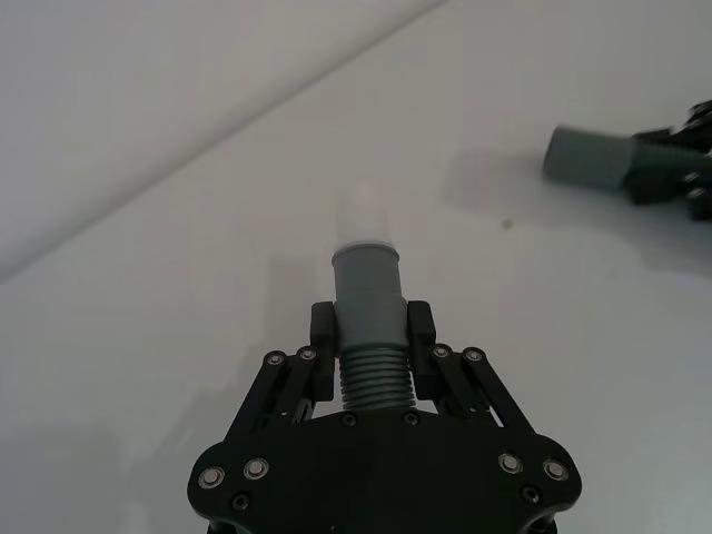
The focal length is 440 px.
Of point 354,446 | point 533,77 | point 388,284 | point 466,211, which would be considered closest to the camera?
point 354,446

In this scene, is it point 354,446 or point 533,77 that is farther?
point 533,77

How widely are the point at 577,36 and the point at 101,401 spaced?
40.4 centimetres

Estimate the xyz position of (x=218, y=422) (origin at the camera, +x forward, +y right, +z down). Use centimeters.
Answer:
(18.7, -5.8, 6.6)

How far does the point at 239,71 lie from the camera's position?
0.854ft

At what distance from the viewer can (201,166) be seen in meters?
0.266

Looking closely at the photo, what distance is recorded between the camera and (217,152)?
0.892ft

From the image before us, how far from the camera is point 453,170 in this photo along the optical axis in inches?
10.41

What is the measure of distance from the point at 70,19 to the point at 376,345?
0.595ft

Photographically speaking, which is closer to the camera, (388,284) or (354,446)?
(354,446)

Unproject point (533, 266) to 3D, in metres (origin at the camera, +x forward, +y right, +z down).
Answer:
(0.227, 0.093, -0.001)

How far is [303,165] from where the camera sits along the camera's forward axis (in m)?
0.267

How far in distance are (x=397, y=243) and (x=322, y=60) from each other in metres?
0.159

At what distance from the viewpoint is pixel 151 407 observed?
0.190 metres

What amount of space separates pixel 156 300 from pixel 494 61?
0.937 ft

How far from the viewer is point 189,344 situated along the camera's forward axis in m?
0.205

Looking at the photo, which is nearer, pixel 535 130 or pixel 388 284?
pixel 388 284

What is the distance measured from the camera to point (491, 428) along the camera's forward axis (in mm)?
107

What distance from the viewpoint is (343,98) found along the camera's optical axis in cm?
29.9

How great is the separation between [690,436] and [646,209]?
12.6cm

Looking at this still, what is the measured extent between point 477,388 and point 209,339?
0.422ft

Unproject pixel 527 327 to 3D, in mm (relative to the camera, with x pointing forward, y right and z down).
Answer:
(209, 83, 28)

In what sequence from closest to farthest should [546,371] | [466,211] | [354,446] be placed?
1. [354,446]
2. [546,371]
3. [466,211]
